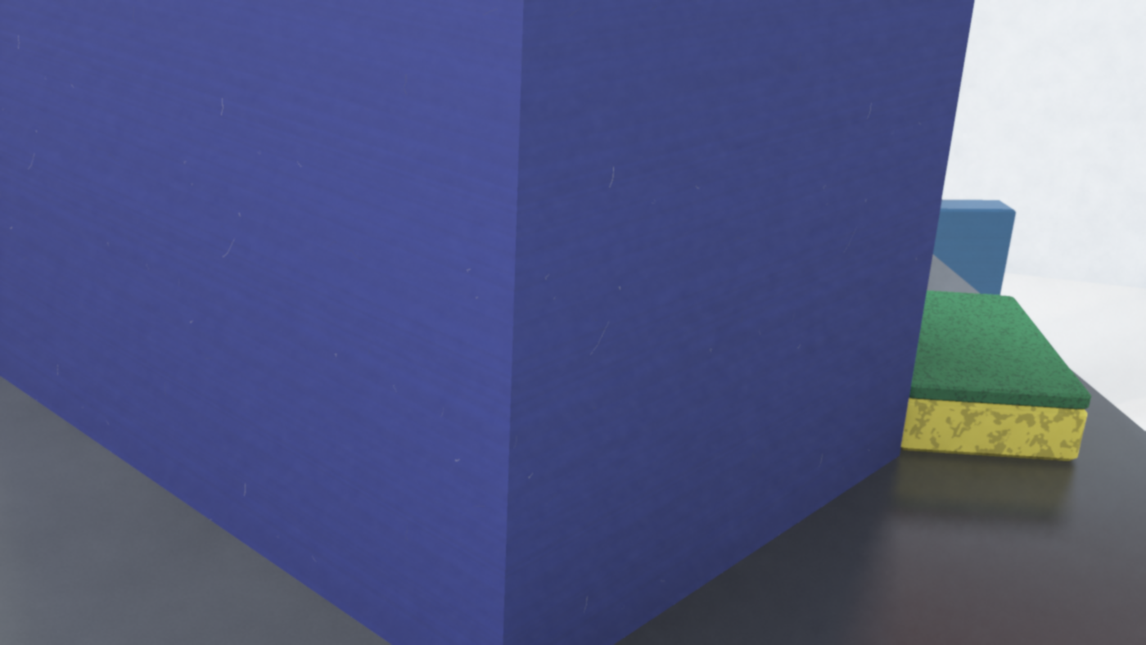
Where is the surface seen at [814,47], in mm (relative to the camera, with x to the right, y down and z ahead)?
(63, -71, 322)

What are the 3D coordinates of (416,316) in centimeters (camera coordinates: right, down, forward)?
(-3.6, -0.1, 28.7)

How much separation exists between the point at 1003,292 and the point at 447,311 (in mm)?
2964

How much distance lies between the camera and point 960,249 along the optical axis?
2129 millimetres

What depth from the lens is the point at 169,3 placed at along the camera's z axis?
1.065 feet

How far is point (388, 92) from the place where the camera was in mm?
274

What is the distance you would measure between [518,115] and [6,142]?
244 millimetres

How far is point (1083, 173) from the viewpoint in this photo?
3.05 m

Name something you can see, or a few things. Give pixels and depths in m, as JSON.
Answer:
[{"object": "sponge", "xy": [990, 383], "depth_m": 0.440}]

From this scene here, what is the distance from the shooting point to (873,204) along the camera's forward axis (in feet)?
1.22

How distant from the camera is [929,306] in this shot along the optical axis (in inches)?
20.02

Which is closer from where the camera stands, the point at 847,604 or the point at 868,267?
the point at 847,604

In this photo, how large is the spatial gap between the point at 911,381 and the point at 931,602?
0.315ft

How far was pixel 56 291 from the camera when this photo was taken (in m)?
0.42

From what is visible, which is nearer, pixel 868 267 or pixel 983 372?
pixel 868 267

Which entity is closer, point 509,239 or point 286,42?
point 509,239

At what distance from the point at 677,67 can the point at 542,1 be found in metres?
0.05

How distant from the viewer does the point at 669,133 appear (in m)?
0.29
